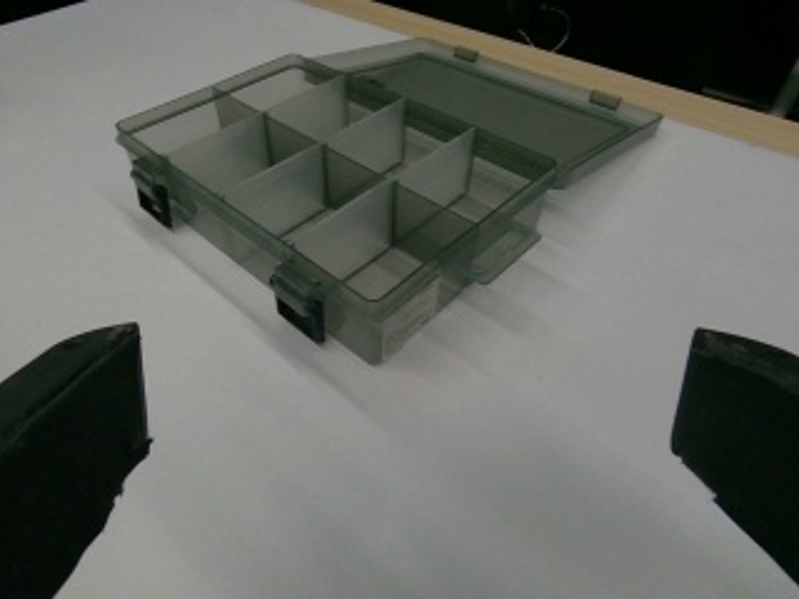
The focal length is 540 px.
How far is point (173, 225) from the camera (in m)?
0.299
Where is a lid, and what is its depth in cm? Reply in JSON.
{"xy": [573, 123], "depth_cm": 35.1}
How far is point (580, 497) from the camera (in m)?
0.185
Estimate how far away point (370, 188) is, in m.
0.264
